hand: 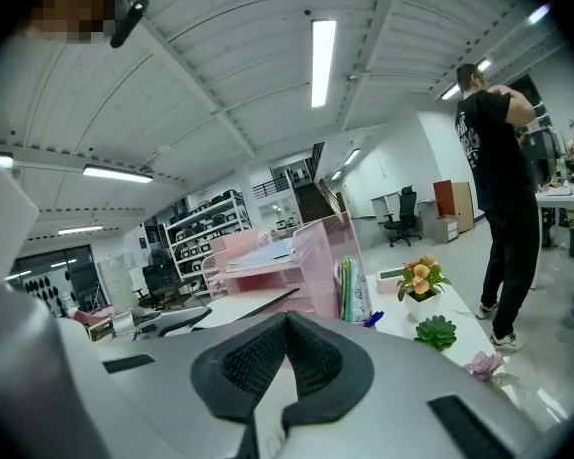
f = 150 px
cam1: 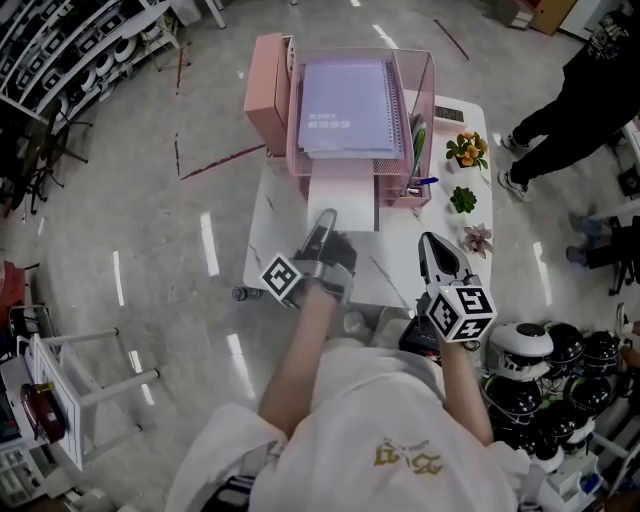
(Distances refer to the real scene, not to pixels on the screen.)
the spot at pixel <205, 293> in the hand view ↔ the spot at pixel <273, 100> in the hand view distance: 3.95 metres
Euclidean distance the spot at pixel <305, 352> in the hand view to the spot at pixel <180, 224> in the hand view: 3.97 metres
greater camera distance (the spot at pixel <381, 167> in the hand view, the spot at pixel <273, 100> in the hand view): The spot at pixel <381, 167> in the hand view
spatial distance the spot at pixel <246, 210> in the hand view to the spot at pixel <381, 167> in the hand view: 3.71 metres
